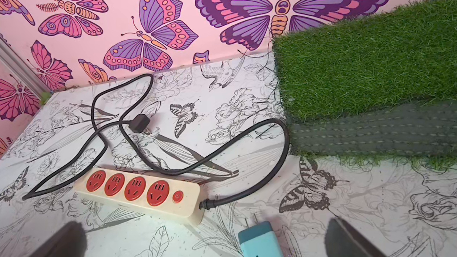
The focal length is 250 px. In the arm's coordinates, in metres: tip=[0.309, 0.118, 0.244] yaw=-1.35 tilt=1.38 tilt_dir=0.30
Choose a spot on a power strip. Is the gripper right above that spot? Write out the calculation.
Power strip: pixel (141, 193)
Where the gripper would land: below the image
Gap right in the image ≈ -0.182 m
Gap up in the image ≈ 0.164 m
Image right, in the arm's axes = (cos(yaw), sin(yaw)) = (cos(-1.35), sin(-1.35)) = (0.219, -0.976)
Image up, in the arm's axes = (-sin(yaw), cos(yaw)) = (0.976, 0.219)
Move = gap right × image right + gap up × image up = -0.182 × (0.219, -0.976) + 0.164 × (0.976, 0.219) = (0.120, 0.214) m
New position = tip + move = (0.309, 0.118) + (0.120, 0.214) = (0.429, 0.332) m
Length of the move = √(0.120² + 0.214²) = 0.245 m
Lined up (within 0.02 m)? 0.245 ≥ 0.02, so no
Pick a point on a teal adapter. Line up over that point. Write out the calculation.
Teal adapter: pixel (261, 254)
Where the gripper would land: below the image
Gap right in the image ≈ -0.017 m
Gap up in the image ≈ 0.068 m
Image right, in the arm's axes = (cos(yaw), sin(yaw)) = (cos(-1.35), sin(-1.35)) = (0.219, -0.976)
Image up, in the arm's axes = (-sin(yaw), cos(yaw)) = (0.976, 0.219)
Move = gap right × image right + gap up × image up = -0.017 × (0.219, -0.976) + 0.068 × (0.976, 0.219) = (0.063, 0.031) m
New position = tip + move = (0.309, 0.118) + (0.063, 0.031) = (0.372, 0.149) m
Length of the move = √(0.063² + 0.031²) = 0.070 m
Lined up to begin with (within 0.02 m)? 0.070 ≥ 0.02, so no
